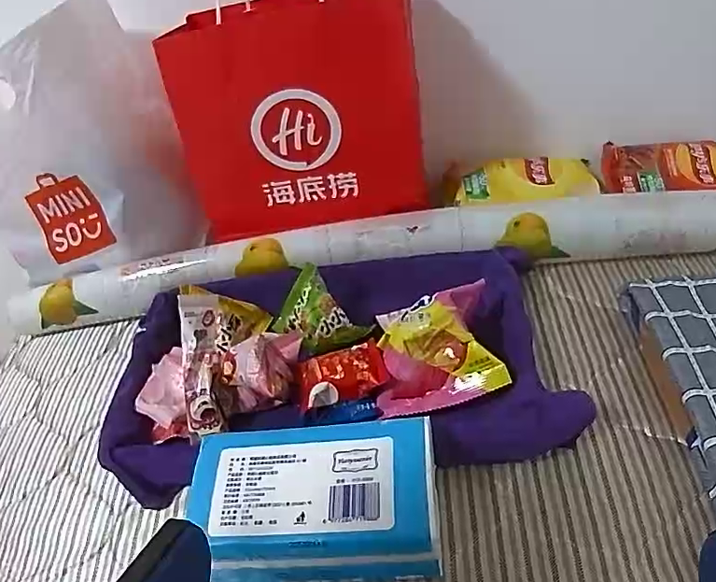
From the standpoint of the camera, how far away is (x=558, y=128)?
24.67 inches

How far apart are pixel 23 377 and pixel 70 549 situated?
257 millimetres

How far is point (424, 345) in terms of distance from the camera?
16.37 inches

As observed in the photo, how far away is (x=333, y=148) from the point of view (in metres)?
0.529

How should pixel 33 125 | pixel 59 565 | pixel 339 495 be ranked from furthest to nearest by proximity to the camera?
pixel 33 125, pixel 59 565, pixel 339 495

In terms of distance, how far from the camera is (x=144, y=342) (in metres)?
0.504

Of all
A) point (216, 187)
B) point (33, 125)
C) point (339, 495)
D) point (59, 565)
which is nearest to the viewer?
point (339, 495)

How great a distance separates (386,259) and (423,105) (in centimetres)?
20.3

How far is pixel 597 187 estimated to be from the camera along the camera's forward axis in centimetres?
58.1

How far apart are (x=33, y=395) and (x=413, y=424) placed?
1.415 feet

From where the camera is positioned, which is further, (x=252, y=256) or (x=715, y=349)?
(x=252, y=256)

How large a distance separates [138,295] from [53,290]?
0.114 meters

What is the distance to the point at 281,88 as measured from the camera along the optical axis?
1.618ft

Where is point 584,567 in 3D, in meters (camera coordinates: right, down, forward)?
(0.138, 0.171, 0.307)

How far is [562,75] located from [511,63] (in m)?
0.061

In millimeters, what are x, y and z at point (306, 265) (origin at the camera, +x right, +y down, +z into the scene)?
(-45, -22, 498)

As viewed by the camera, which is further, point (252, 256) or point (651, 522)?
point (252, 256)

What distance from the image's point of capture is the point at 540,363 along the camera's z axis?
0.453m

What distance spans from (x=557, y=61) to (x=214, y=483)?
54.1cm

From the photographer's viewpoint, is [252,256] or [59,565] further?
[252,256]

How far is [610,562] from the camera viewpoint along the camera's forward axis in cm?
30.4

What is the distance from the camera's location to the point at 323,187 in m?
0.558

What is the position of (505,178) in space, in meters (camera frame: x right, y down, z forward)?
(0.152, -0.121, 0.588)
